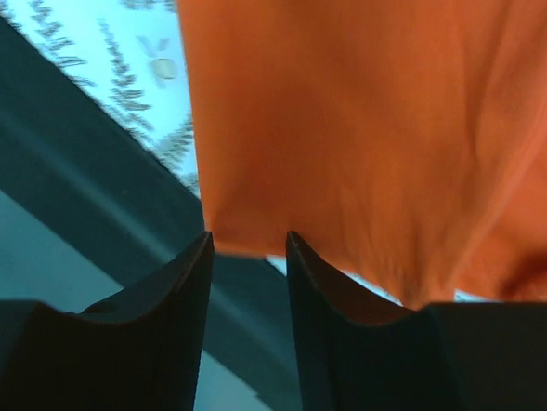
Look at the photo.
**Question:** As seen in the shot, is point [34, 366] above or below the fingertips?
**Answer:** Below

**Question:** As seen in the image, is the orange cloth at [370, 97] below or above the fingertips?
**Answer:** Above

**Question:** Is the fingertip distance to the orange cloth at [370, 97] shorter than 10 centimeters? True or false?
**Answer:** True

